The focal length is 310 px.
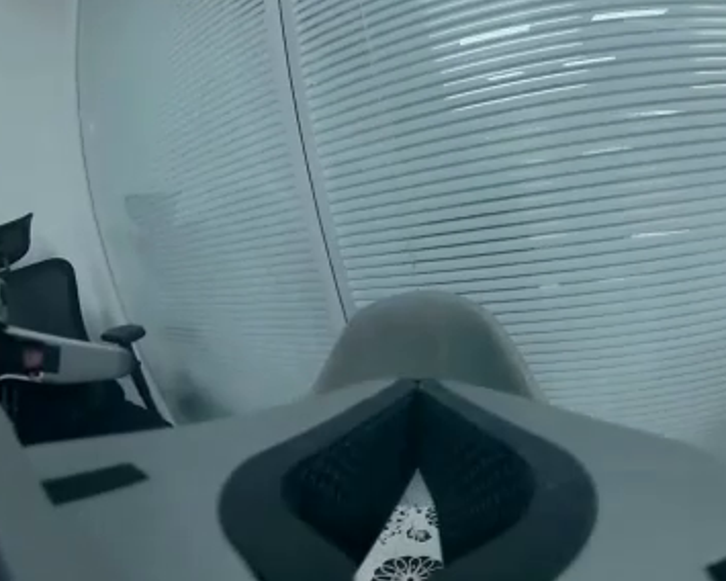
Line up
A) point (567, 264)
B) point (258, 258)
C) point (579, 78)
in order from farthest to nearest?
1. point (258, 258)
2. point (567, 264)
3. point (579, 78)

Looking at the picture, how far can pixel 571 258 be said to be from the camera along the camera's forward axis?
0.422 metres

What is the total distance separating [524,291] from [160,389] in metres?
1.522

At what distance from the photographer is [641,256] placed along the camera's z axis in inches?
14.34

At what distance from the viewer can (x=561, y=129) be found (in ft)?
1.166

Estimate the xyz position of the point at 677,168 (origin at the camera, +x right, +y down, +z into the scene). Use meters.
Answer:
(0.464, -0.167, 0.288)

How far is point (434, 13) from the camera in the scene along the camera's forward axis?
0.366 m

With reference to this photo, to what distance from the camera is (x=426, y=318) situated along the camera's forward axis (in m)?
0.457

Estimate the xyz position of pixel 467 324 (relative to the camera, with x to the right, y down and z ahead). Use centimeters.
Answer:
(14.6, 5.1, 42.5)

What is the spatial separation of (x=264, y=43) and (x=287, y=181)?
0.966 ft

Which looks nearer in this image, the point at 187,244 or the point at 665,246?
the point at 665,246

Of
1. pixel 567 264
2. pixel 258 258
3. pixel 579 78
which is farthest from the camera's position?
pixel 258 258

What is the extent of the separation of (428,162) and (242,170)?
1.398ft

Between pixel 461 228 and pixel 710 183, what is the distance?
424 mm

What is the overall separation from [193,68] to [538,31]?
0.769 m

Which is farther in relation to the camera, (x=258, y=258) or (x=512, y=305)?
(x=258, y=258)

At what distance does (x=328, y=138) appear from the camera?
538mm

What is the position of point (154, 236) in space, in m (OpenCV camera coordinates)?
(-0.659, -0.147, 0.907)

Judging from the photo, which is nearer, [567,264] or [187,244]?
[567,264]

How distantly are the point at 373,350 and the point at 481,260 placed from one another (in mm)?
234

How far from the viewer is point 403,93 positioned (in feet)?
1.456

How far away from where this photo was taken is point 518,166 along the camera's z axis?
409 mm

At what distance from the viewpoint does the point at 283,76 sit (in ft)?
1.733
